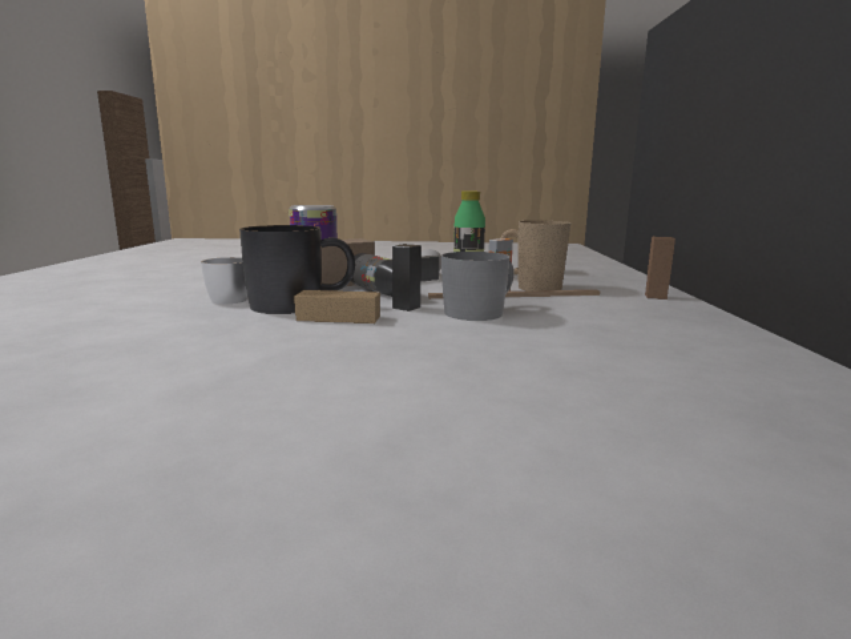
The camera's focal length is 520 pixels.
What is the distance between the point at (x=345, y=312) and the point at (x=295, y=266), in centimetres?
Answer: 8.3 cm
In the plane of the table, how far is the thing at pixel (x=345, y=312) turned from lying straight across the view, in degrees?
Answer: 5 degrees
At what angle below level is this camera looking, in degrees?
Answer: 15 degrees
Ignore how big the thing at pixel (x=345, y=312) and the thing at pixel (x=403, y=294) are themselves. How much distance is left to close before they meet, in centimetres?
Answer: 3.8 cm
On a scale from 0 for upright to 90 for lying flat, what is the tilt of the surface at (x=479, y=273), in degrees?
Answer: 3 degrees
